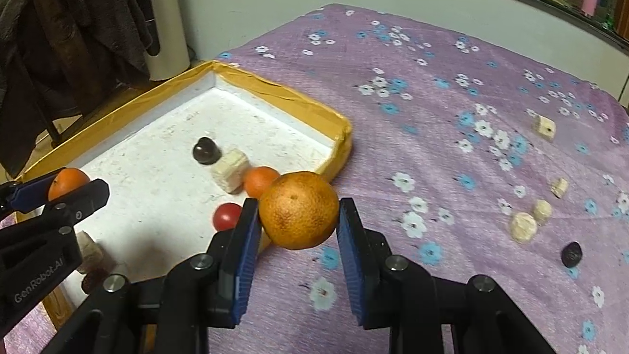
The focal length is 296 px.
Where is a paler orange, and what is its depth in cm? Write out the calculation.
Location: (299, 218)
Opposite edges: (259, 216), (339, 205)
Span in the image = sqrt((339 - 259)**2 + (216 - 205)**2) = 81 px
Real span ~ 2.9 cm
Distance = focal length * real span / span in the image = 296 * 2.9 / 81 = 10.6 cm
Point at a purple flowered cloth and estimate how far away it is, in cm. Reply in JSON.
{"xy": [444, 153], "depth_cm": 28.9}
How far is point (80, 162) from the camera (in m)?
0.263
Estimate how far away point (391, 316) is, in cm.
6.1
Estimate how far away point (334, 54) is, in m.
0.478
